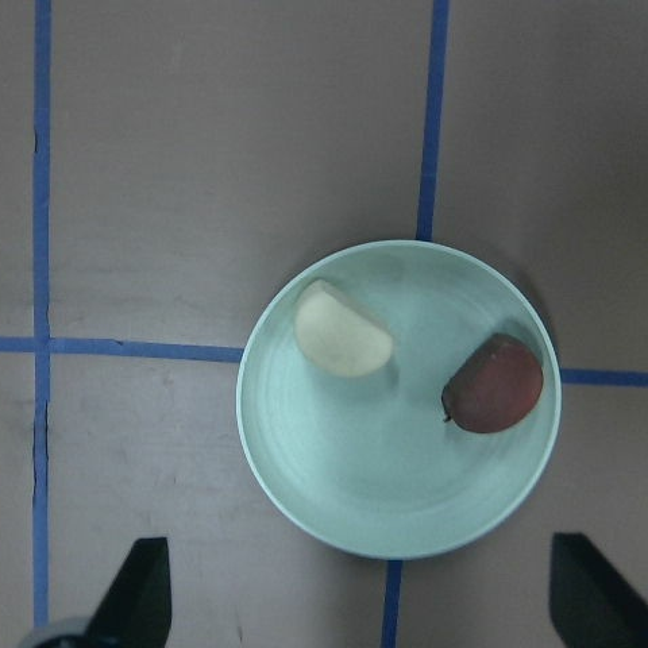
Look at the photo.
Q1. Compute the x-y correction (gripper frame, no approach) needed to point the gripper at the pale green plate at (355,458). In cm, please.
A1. right 1.9, then down 5.7

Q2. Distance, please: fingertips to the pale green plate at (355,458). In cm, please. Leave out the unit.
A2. 25.6

